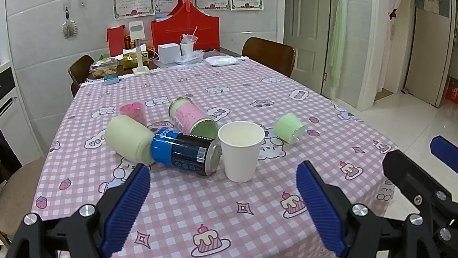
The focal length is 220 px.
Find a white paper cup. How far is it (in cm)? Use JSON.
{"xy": [242, 151], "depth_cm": 32.2}
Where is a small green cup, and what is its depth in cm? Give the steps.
Location: (288, 128)
Opposite edges: (279, 138), (299, 118)
Size in pixels = √((299 − 279)² + (138 − 118)²) = 28 px
Physical size ≈ 6.0 cm
Depth = focal length × physical size / size in pixels = 220 × 6.0 / 28 = 47.1 cm
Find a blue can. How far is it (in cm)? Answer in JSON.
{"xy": [186, 151], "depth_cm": 35.5}
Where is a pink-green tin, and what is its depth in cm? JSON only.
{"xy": [191, 120], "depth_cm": 43.4}
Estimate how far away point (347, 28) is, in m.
2.03
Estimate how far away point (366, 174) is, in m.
0.35
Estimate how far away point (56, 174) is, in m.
0.34
